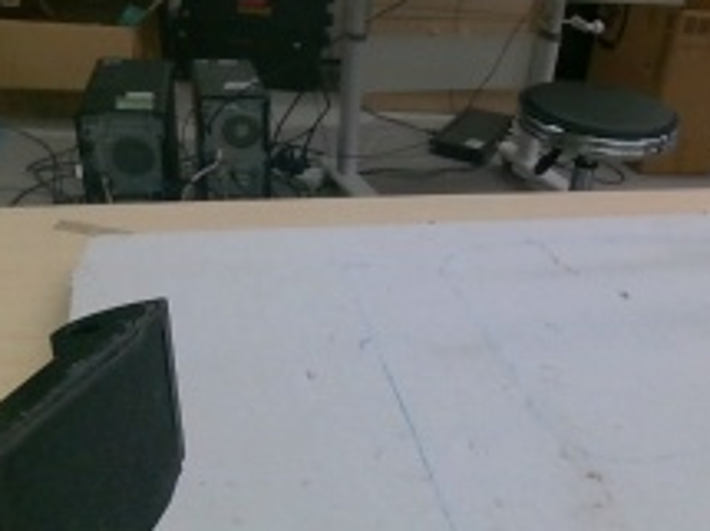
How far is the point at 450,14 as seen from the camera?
2429 millimetres

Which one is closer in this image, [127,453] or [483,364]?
[127,453]

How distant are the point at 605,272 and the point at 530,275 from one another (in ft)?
0.156

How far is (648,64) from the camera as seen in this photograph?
2.335 metres

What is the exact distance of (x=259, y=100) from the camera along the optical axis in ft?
5.749

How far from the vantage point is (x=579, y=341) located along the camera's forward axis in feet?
1.112

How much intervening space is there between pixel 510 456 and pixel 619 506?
43 mm

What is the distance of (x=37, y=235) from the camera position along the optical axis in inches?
17.34

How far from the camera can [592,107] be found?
4.647ft

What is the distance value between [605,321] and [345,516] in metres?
0.186

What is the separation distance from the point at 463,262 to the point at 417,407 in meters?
0.131

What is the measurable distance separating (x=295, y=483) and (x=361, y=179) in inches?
67.14

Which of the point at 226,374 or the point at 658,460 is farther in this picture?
the point at 226,374

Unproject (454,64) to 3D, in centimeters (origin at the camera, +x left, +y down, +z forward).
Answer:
(-35.4, -70.5, 251.5)

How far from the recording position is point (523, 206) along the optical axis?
0.502 metres

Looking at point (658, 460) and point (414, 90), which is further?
point (414, 90)

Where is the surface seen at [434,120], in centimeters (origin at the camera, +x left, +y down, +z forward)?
(-29.4, -52.5, 259.7)

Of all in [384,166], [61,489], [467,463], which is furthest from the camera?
[384,166]

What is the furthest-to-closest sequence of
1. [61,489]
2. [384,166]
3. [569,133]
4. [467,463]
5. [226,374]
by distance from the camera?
[384,166] → [569,133] → [226,374] → [467,463] → [61,489]

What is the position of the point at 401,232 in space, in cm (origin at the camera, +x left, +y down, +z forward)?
(-2.9, -2.0, 42.9)

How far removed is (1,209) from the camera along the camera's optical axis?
1.532 ft

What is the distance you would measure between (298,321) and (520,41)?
2.385 metres

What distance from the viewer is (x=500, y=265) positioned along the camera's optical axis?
1.317ft
